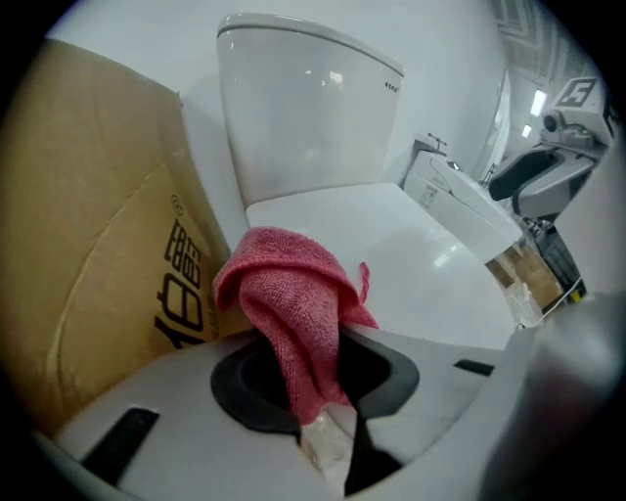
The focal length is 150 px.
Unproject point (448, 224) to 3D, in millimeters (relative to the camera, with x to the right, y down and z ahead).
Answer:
(666, -126, 568)

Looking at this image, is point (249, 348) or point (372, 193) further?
point (372, 193)

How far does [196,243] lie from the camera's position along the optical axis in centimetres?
21.3

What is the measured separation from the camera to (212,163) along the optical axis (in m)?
0.309

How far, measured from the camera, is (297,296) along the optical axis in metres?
0.071

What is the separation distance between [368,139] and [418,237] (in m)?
0.232

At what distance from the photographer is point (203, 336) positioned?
0.143 m

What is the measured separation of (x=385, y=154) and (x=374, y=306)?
0.373 metres

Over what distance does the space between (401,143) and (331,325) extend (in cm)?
88.9

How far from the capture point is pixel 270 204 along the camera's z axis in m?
0.224

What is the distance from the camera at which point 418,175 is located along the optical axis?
0.643m

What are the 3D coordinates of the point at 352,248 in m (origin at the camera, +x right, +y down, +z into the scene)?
(0.055, -0.003, 0.196)

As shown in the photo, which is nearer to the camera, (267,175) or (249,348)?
(249,348)

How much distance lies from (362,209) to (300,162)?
140 mm

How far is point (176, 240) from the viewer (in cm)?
15.6

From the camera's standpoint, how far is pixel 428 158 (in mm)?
561

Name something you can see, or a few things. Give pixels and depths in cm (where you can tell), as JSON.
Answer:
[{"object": "cloth", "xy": [294, 314], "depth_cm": 6.8}, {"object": "tank", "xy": [304, 109]}]

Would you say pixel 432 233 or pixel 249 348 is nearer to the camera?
pixel 249 348
